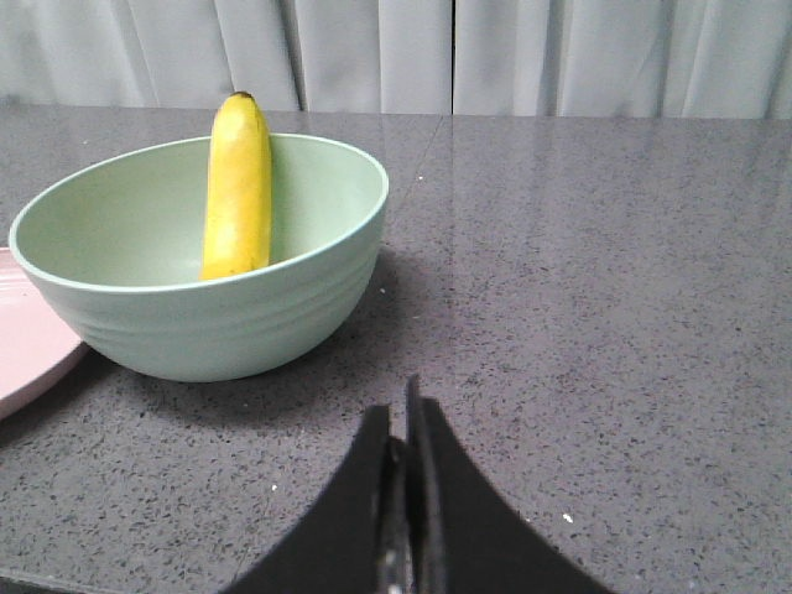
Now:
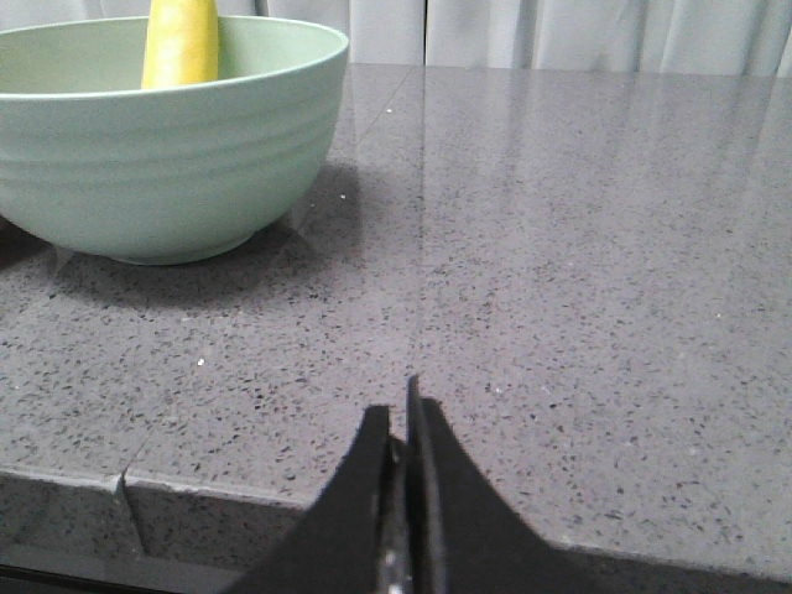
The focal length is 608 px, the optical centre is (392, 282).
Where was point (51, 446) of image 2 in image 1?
[162, 577]
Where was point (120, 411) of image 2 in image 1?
[213, 541]
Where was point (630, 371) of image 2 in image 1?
[641, 497]
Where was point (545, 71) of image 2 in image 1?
[569, 119]
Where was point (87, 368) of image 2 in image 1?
[180, 494]
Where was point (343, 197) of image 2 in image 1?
[383, 291]
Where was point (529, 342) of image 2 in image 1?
[553, 464]
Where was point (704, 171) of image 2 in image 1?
[719, 251]
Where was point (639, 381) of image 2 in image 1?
[648, 509]
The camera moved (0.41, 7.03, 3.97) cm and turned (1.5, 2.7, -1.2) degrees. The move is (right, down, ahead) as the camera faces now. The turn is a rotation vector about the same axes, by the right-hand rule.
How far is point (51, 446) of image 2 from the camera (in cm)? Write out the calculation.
In image 1: (162, 577)
Lens distortion: small
Without the rotation = (162, 577) rotated by (-1.5, -2.7, 1.2) degrees = (119, 598)
Disparity in y = 598 − 446 = 152 px
Pixels from centre = 598 − 282 = 316 px
Depth = (focal length × move down − pixels from centre × move ahead) ÷ disparity = (608 × 7.03 − 316 × 3.97) ÷ 152 = (4274.24 − 1254.52) ÷ 152 = 3019.72 ÷ 152 = 19.9 cm
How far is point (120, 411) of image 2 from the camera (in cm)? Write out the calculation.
In image 1: (213, 541)
Lens distortion: small
Without the rotation = (213, 541) rotated by (-1.5, -2.7, 1.2) degrees = (173, 560)
Disparity in y = 560 − 411 = 149 px
Pixels from centre = 560 − 282 = 278 px
Depth = (focal length × move down − pixels from centre × move ahead) ÷ disparity = (608 × 7.03 − 278 × 3.97) ÷ 149 = (4274.24 − 1103.66) ÷ 149 = 3170.58 ÷ 149 = 21.3 cm
